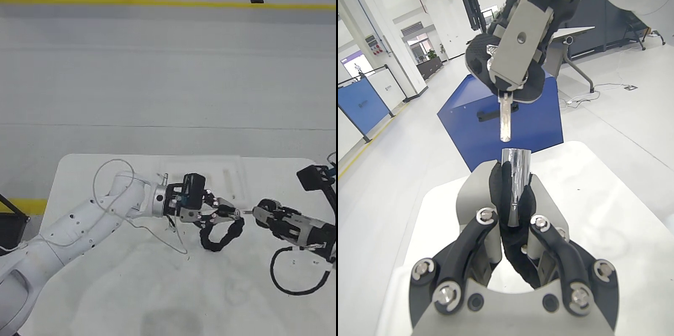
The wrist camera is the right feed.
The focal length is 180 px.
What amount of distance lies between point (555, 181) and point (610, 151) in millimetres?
1191

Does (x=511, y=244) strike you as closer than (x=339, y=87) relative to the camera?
Yes

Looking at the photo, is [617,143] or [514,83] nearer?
[514,83]

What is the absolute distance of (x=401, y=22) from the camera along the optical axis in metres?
5.623

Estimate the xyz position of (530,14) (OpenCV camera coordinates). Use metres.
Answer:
(0.014, -0.089, 0.102)

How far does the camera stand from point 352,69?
5.005 m

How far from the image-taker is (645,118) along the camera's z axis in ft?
5.203

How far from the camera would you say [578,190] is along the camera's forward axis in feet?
1.458

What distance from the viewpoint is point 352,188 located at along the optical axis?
235.2cm

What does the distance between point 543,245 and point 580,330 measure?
1.36 inches

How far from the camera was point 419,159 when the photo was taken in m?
2.334

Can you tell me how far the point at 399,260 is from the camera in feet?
3.923

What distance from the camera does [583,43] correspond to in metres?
3.428

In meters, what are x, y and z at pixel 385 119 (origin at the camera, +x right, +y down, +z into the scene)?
(-3.172, -1.259, 4.729)

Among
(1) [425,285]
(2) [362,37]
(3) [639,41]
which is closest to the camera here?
(1) [425,285]

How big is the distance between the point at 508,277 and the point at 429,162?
2095mm

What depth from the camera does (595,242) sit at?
33.1 cm

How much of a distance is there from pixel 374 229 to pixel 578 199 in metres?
1.827

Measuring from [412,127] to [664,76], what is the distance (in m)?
4.121

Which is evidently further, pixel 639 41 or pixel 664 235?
pixel 639 41

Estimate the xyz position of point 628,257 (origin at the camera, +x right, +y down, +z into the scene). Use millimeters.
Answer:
(224, 161, 290)

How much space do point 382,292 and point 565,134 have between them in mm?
1973

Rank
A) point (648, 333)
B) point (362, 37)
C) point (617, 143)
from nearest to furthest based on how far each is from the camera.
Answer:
point (648, 333) → point (617, 143) → point (362, 37)
